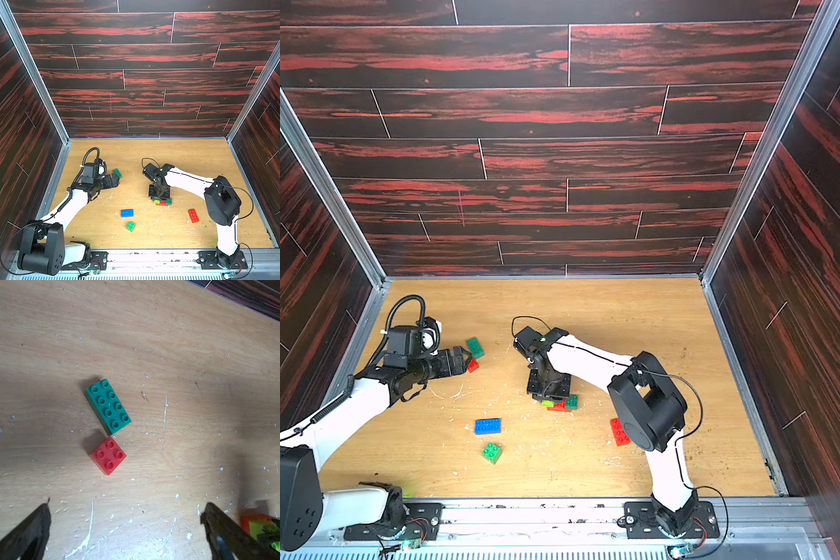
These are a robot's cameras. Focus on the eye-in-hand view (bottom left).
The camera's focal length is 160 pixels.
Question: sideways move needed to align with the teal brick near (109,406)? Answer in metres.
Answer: 0.017 m left

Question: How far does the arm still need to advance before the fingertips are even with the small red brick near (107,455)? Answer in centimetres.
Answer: 8.9 cm

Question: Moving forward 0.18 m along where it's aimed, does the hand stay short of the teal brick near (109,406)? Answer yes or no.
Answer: no

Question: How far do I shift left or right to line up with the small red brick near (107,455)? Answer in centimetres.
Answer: 1.8 cm left

